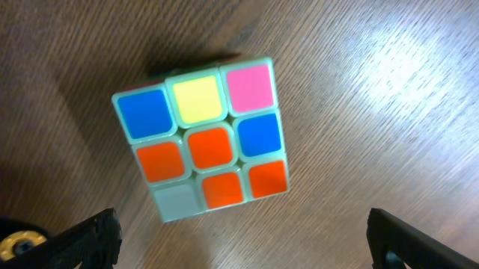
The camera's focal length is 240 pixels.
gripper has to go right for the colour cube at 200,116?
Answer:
nope
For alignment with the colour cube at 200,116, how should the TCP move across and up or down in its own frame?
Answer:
left by 1.3 cm, up by 4.1 cm
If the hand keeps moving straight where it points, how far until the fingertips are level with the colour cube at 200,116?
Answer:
1 centimetre
